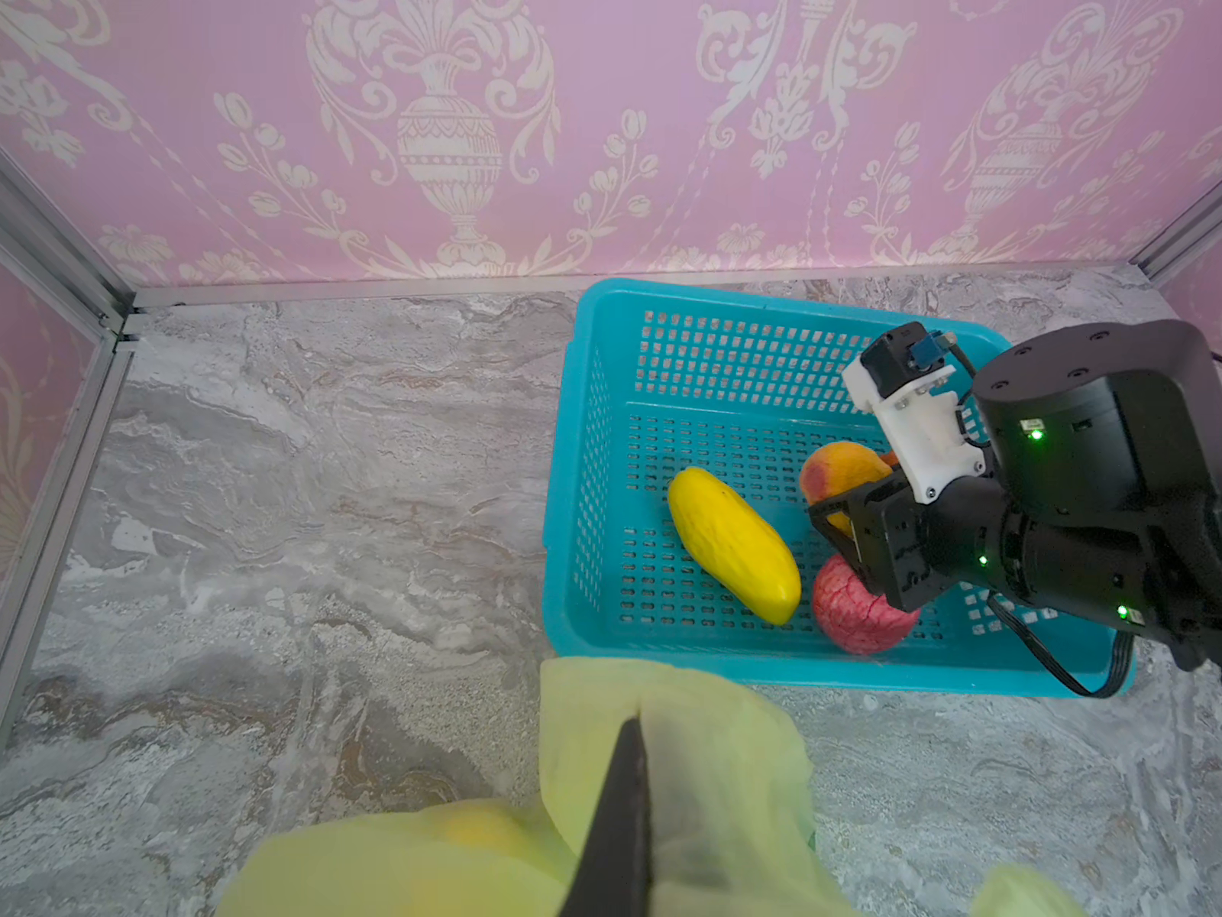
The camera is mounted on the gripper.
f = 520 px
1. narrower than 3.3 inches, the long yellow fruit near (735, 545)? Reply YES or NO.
YES
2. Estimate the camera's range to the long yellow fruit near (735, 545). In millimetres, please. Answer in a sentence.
The distance from the camera to the long yellow fruit near (735, 545) is 360 millimetres.
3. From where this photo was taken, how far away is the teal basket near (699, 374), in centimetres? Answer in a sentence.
The teal basket near (699, 374) is at a depth of 44.4 centimetres.
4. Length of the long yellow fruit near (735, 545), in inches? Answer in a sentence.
The actual length of the long yellow fruit near (735, 545) is close to 4.7 inches.
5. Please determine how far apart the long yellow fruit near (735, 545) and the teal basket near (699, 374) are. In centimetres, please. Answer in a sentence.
The distance separating the long yellow fruit near (735, 545) and the teal basket near (699, 374) is roughly 15.0 centimetres.
